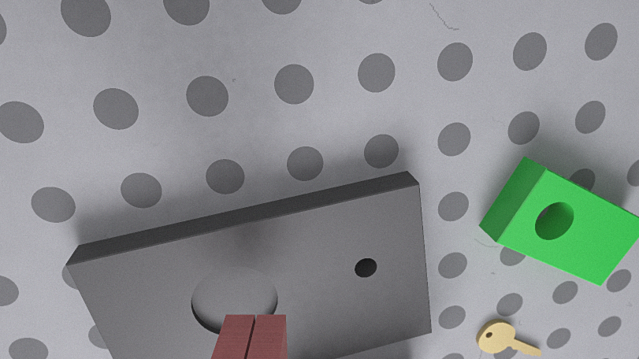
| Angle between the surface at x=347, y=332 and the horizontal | 0 deg |
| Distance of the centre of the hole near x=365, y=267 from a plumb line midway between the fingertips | 4.8 centimeters |
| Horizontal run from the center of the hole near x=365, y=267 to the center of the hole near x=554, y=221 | 8.8 centimeters |
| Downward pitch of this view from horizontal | 66 deg |
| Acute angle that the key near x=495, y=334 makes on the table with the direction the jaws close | 30 deg |
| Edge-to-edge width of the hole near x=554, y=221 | 1.9 centimeters |
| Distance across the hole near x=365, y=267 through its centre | 1.0 centimeters |
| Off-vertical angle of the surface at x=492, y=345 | 90 deg |
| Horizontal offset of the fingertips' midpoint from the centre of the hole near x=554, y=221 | 13.6 centimeters |
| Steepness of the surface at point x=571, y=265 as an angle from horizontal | 0 deg |
